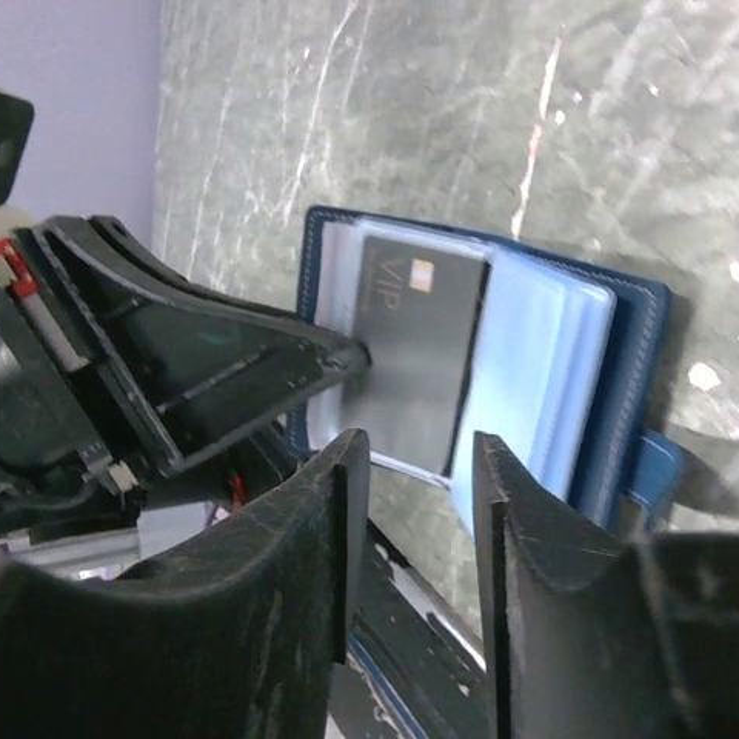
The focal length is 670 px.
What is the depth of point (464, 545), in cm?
26.9
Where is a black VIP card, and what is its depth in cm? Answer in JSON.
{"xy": [422, 284], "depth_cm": 24.5}
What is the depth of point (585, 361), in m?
0.191
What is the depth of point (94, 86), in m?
0.586
